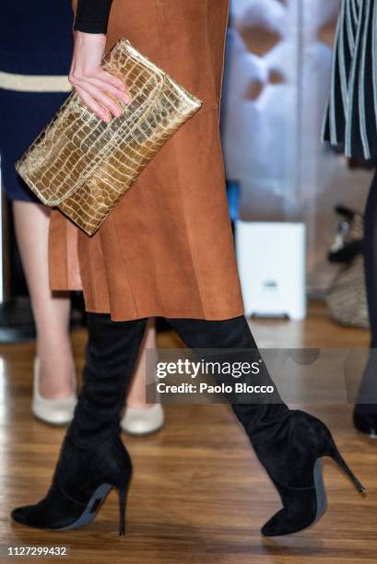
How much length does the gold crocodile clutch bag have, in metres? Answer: 0.27m
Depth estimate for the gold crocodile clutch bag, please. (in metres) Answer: 2.18m
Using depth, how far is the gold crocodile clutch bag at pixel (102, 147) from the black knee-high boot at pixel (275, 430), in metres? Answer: 0.52m
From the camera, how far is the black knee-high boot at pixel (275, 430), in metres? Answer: 2.26m
